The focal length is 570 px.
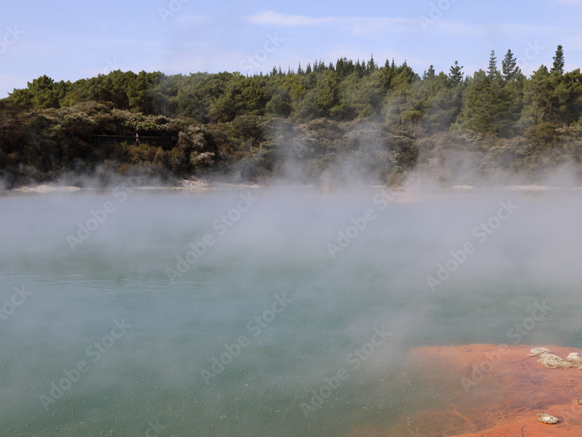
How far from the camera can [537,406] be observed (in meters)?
6.75

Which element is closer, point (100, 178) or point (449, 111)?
point (100, 178)

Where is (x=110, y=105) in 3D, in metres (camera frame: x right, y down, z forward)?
(-10.40, -6.47, 32.76)

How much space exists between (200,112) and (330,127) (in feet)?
36.3

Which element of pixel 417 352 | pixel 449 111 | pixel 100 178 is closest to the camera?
pixel 417 352

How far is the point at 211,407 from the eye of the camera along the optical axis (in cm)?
658

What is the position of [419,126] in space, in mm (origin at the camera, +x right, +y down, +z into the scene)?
(9033, -6441, 40400)

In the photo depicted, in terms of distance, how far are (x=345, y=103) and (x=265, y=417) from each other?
40.0 meters

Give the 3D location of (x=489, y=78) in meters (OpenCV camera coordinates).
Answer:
(18.32, -12.96, 53.32)

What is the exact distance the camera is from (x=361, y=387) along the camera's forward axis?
23.5ft

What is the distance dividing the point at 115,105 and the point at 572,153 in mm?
28107

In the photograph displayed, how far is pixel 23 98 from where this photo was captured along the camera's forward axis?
3637cm

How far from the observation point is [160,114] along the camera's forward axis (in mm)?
39025

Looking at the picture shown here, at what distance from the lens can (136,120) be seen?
31224 mm

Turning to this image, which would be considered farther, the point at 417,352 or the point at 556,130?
the point at 556,130

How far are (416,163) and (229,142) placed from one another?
11047 mm

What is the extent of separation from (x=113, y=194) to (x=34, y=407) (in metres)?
20.6

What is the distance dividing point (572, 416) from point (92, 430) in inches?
210

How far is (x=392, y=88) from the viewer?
157 ft

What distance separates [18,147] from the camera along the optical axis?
26.8m

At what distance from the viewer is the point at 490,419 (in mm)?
6460

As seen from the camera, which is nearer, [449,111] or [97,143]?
[97,143]

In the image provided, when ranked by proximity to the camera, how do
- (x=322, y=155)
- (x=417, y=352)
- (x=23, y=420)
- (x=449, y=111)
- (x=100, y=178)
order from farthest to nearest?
(x=449, y=111) > (x=322, y=155) > (x=100, y=178) > (x=417, y=352) > (x=23, y=420)
